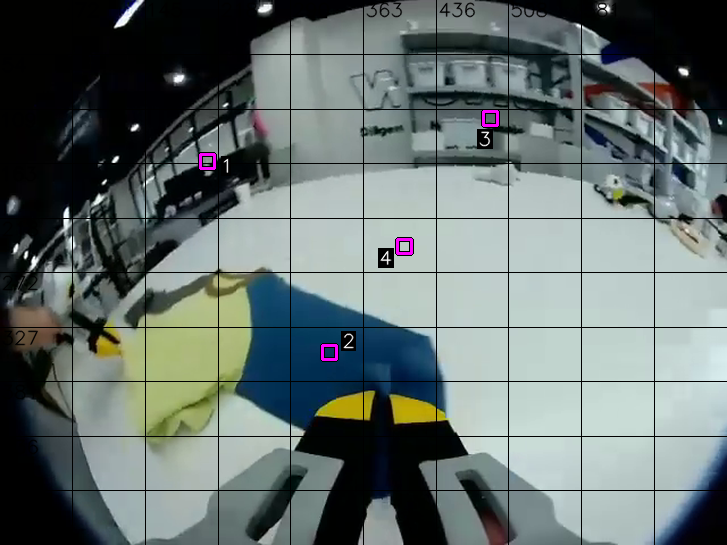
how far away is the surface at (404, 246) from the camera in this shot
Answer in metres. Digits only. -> 0.36
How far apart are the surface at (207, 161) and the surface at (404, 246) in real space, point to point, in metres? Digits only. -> 4.57
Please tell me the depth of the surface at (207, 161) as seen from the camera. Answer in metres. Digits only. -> 3.05
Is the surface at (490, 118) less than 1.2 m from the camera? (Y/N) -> N.
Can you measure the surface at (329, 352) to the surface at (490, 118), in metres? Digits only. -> 2.61
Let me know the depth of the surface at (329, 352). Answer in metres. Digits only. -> 0.21
